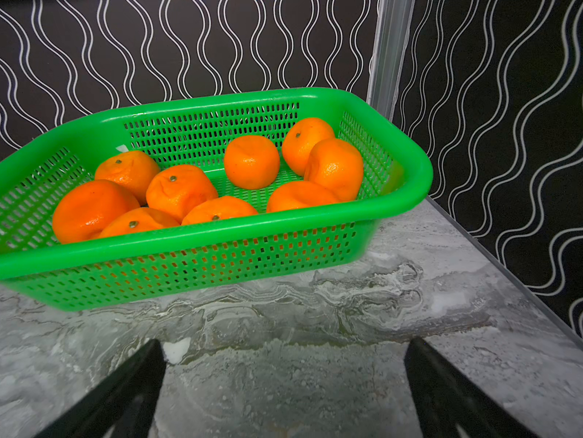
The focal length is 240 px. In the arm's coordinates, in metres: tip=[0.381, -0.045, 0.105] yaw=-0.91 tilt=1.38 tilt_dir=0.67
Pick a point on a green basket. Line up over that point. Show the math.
Green basket: at (191, 234)
Spot straight below the gripper: (296, 432)
Error right in the picture ≈ -0.060 m
Error up in the picture ≈ 0.067 m
Picture right, in the arm's axes = (cos(yaw), sin(yaw)) = (cos(-0.91), sin(-0.91)) = (0.614, -0.790)
Picture up, in the arm's axes = (-sin(yaw), cos(yaw)) = (0.790, 0.614)
Move = error right · picture right + error up · picture up = -0.060 · (0.614, -0.790) + 0.067 · (0.790, 0.614) = (0.016, 0.089) m
New position = tip + move = (0.381, -0.045) + (0.016, 0.089) = (0.397, 0.044) m
Length of the move = √(0.016² + 0.089²) = 0.090 m
Already lined up (within 0.02 m)? 0.090 ≥ 0.02, so no
